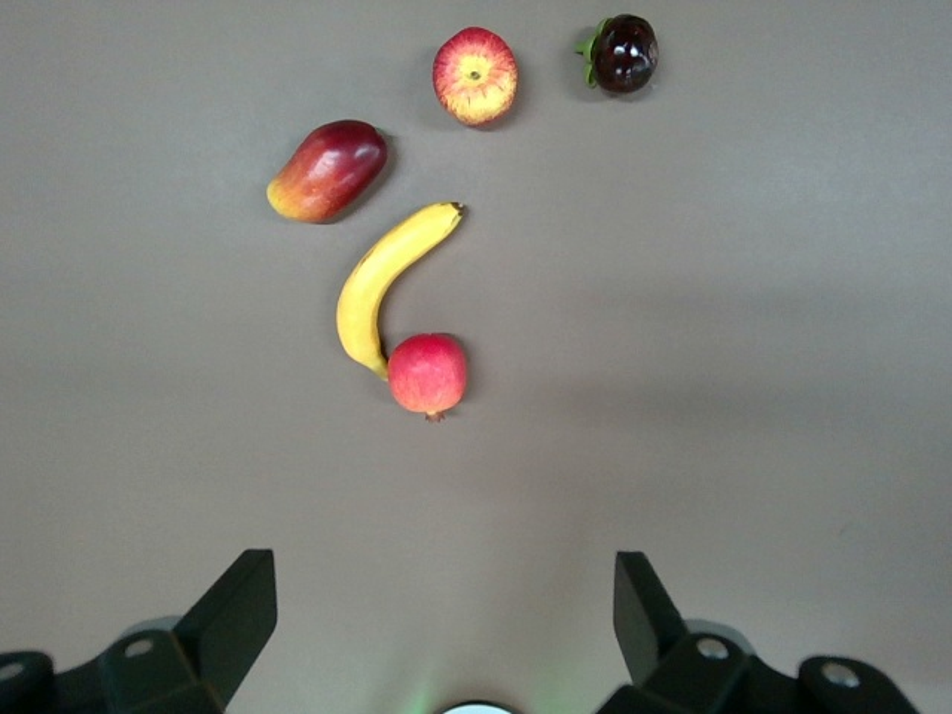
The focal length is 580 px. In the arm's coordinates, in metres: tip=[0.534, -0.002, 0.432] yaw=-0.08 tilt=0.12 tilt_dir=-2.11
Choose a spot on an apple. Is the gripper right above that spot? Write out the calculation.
Apple: pixel (473, 66)
Where the gripper would land: (493, 339)
Error right in the picture ≈ -0.011 m
Error up in the picture ≈ 0.242 m
Picture right, in the arm's axes = (cos(yaw), sin(yaw)) = (cos(-0.08), sin(-0.08)) = (0.997, -0.080)
Picture up, in the arm's axes = (-sin(yaw), cos(yaw)) = (0.080, 0.997)
Move = error right × picture right + error up × picture up = -0.011 × (0.997, -0.080) + 0.242 × (0.080, 0.997) = (0.008, 0.242) m
New position = tip + move = (0.534, -0.002) + (0.008, 0.242) = (0.542, 0.240) m
Length of the move = √(0.008² + 0.242²) = 0.242 m
Lined up (within 0.02 m)? 0.242 ≥ 0.02, so no
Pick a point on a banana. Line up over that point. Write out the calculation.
Banana: pixel (411, 238)
Where the gripper would land: (493, 339)
Error right in the picture ≈ -0.074 m
Error up in the picture ≈ 0.102 m
Picture right, in the arm's axes = (cos(yaw), sin(yaw)) = (cos(-0.08), sin(-0.08)) = (0.997, -0.080)
Picture up, in the arm's axes = (-sin(yaw), cos(yaw)) = (0.080, 0.997)
Move = error right × picture right + error up × picture up = -0.074 × (0.997, -0.080) + 0.102 × (0.080, 0.997) = (-0.066, 0.108) m
New position = tip + move = (0.534, -0.002) + (-0.066, 0.108) = (0.468, 0.106) m
Length of the move = √((-0.066)² + 0.108²) = 0.127 m
Already lined up (within 0.02 m)? 0.127 ≥ 0.02, so no
